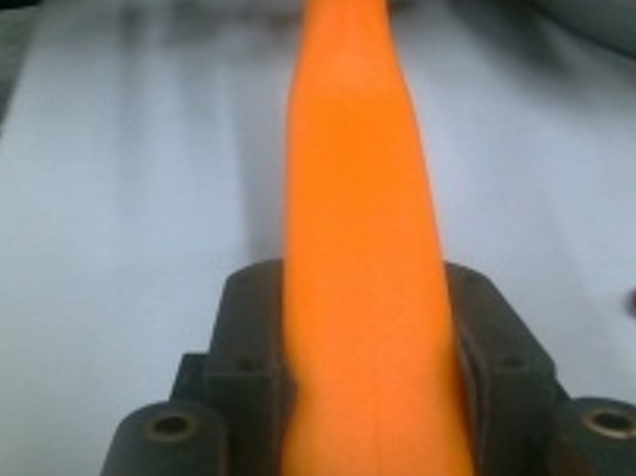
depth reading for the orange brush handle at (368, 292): 87 millimetres
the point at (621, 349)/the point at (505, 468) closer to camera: the point at (505, 468)
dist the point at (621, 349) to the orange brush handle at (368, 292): 98 millimetres
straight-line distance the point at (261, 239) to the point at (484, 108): 84 millimetres
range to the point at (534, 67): 228 millimetres
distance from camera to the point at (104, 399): 161 millimetres
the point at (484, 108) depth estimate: 218 millimetres
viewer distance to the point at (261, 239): 190 millimetres
